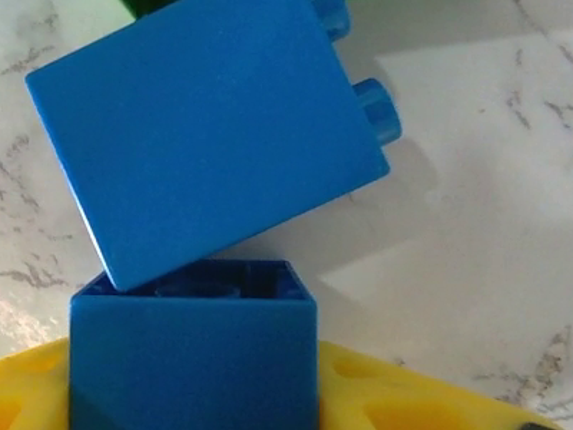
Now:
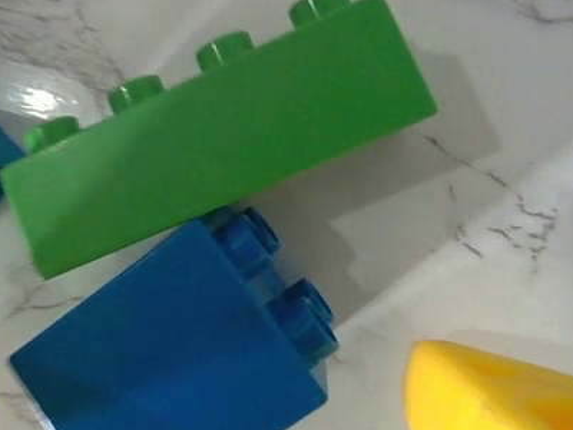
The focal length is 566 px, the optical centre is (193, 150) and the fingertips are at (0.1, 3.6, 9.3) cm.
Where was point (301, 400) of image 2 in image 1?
[362, 169]
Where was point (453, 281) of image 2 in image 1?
[492, 146]
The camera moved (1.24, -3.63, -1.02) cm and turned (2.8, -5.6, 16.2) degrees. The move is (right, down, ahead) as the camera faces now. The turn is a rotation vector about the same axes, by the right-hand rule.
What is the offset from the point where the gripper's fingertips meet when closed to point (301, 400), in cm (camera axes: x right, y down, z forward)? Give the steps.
In image 1: (362, 169)
Lens distortion: small
With the camera's turn undone = (362, 169) rotated by (-2.8, 5.6, -16.2) degrees = (426, 140)
Shift in y = 140 - 400 = -260 px
Pixels from centre = 140 - 150 = -10 px
Depth = (focal length × move down - pixels from centre × move ahead) / shift = (566 × (-3.63) - (-10) × (-1.02)) / (-260) = (-2054.58 - 10.2) / (-260) = -2064.78 / (-260) = 7.9 cm
Right of the camera = (x - centre x) × depth / focal length = (301 - 193) × 7.9 / 566 = 1.5 cm
Down from the camera = (y - centre y) × depth / focal length = (400 - 150) × 7.9 / 566 = 3.5 cm
From the fingertips = (right, down, depth) - fingertips = (1.5, 3.5, 7.9) - (0.1, 3.6, 9.3) = (1.4, -0.1, -1.4) cm
Would closing now pinch that exact spot? yes
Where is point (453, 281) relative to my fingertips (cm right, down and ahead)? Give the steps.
In image 1: (492, 146)
Lens distortion: small
With the camera's turn undone = (492, 146) rotated by (-2.8, 5.6, -16.2) degrees = (555, 78)
Shift in y = 78 - 281 = -203 px
Pixels from centre = 78 - 150 = -72 px
Depth = (focal length × move down - pixels from centre × move ahead) / shift = (566 × (-3.63) - (-72) × (-1.02)) / (-203) = (-2054.58 - 73.44) / (-203) = -2128.02 / (-203) = 10.5 cm
Right of the camera = (x - centre x) × depth / focal length = (453 - 193) × 10.5 / 566 = 4.8 cm
Down from the camera = (y - centre y) × depth / focal length = (281 - 150) × 10.5 / 566 = 2.4 cm
From the fingertips = (right, down, depth) - fingertips = (4.8, 2.4, 10.5) - (0.1, 3.6, 9.3) = (4.7, -1.2, 1.2) cm
Would closing now pinch that exact spot? no
